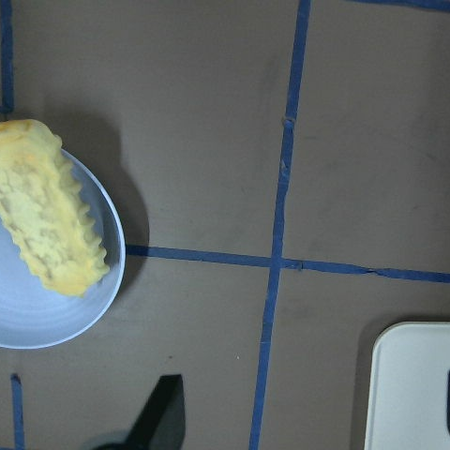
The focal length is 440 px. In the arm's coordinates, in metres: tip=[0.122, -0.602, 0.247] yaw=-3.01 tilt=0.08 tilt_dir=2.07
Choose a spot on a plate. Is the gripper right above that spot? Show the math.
Plate: pixel (25, 320)
Going straight down, the gripper lands at: (286, 238)
Offset right in the picture ≈ -0.250 m
Offset up in the picture ≈ -0.073 m
Picture right, in the arm's axes = (cos(yaw), sin(yaw)) = (cos(-3.01), sin(-3.01)) = (-0.991, -0.131)
Picture up, in the arm's axes = (-sin(yaw), cos(yaw)) = (0.131, -0.991)
Move = offset right × picture right + offset up × picture up = -0.250 × (-0.991, -0.131) + (-0.073) × (0.131, -0.991) = (0.238, 0.105) m
Goal = tip + move = (0.122, -0.602) + (0.238, 0.105) = (0.360, -0.497) m
Length of the move = √(0.238² + 0.105²) = 0.260 m
Lined up (within 0.02 m)? 0.260 ≥ 0.02, so no
